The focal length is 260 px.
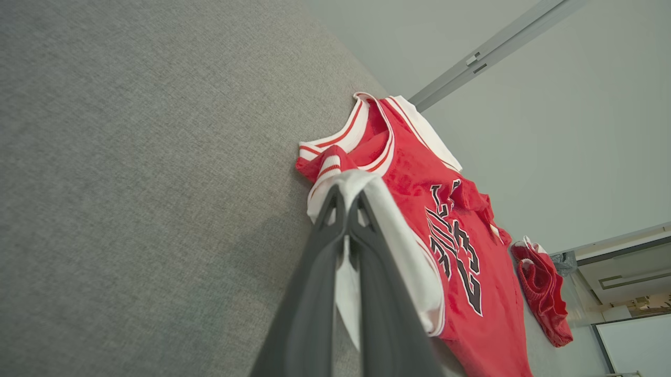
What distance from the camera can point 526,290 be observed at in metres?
0.422

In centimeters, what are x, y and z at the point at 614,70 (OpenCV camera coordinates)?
(68.4, -27.0, 58.7)

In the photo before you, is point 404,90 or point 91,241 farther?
point 404,90

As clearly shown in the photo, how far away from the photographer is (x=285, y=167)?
18.5 cm

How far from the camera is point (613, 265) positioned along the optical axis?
2978 mm

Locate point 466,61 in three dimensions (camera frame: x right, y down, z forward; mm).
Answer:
(332, -302, 640)

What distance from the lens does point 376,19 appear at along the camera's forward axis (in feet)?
2.000

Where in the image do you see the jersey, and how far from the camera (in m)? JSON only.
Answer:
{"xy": [414, 173], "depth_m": 0.268}

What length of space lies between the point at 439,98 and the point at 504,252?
0.462 metres

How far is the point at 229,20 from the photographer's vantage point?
211 millimetres

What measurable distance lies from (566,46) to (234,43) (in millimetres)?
759

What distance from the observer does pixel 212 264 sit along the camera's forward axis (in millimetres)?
133

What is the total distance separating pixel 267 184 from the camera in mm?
170

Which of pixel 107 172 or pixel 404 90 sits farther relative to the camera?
pixel 404 90

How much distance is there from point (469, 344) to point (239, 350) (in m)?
0.208

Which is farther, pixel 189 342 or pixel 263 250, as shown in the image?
pixel 263 250

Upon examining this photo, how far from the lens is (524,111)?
2.300ft

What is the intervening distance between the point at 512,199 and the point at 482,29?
2.047 ft
